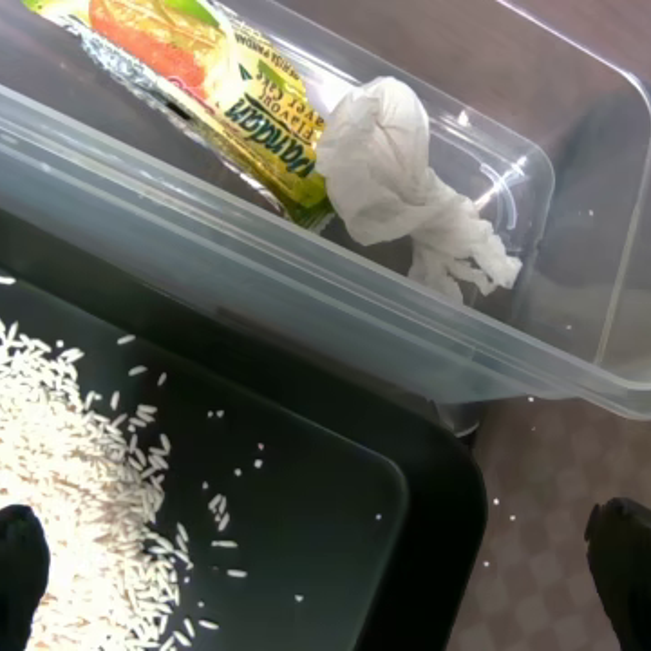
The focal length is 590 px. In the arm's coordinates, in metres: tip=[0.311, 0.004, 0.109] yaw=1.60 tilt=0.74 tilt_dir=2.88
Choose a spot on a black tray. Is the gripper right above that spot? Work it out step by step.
Black tray: pixel (328, 525)
Going straight down, the gripper lands at: (224, 503)
Offset right in the picture ≈ 0.037 m
Offset up in the picture ≈ -0.008 m
Picture right, in the arm's axes = (cos(yaw), sin(yaw)) = (cos(1.60), sin(1.60)) = (-0.029, 1.000)
Picture up, in the arm's axes = (-sin(yaw), cos(yaw)) = (-1.000, -0.029)
Move = offset right * picture right + offset up * picture up = 0.037 * (-0.029, 1.000) + (-0.008) * (-1.000, -0.029) = (0.007, 0.037) m
New position = tip + move = (0.311, 0.004) + (0.007, 0.037) = (0.318, 0.041) m
Length of the move = sqrt(0.007^2 + 0.037^2) = 0.038 m
Lined up (within 0.02 m)? 0.038 >= 0.02, so no
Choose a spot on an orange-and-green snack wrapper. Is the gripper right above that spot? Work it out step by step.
Orange-and-green snack wrapper: pixel (219, 91)
Going straight down, the gripper lands at: (224, 503)
Offset right in the picture ≈ -0.011 m
Offset up in the picture ≈ 0.155 m
Picture right, in the arm's axes = (cos(yaw), sin(yaw)) = (cos(1.60), sin(1.60)) = (-0.029, 1.000)
Picture up, in the arm's axes = (-sin(yaw), cos(yaw)) = (-1.000, -0.029)
Move = offset right * picture right + offset up * picture up = -0.011 * (-0.029, 1.000) + 0.155 * (-1.000, -0.029) = (-0.155, -0.015) m
New position = tip + move = (0.311, 0.004) + (-0.155, -0.015) = (0.156, -0.011) m
Length of the move = sqrt((-0.155)^2 + (-0.015)^2) = 0.156 m
Lined up (within 0.02 m)? 0.156 >= 0.02, so no
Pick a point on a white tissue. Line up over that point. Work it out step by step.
White tissue: pixel (409, 172)
Going straight down, the gripper lands at: (224, 503)
Offset right in the picture ≈ 0.050 m
Offset up in the picture ≈ 0.109 m
Picture right, in the arm's axes = (cos(yaw), sin(yaw)) = (cos(1.60), sin(1.60)) = (-0.029, 1.000)
Picture up, in the arm's axes = (-sin(yaw), cos(yaw)) = (-1.000, -0.029)
Move = offset right * picture right + offset up * picture up = 0.050 * (-0.029, 1.000) + 0.109 * (-1.000, -0.029) = (-0.110, 0.047) m
New position = tip + move = (0.311, 0.004) + (-0.110, 0.047) = (0.201, 0.051) m
Length of the move = sqrt((-0.110)^2 + 0.047^2) = 0.120 m
Lined up already (within 0.02 m)? 0.120 >= 0.02, so no
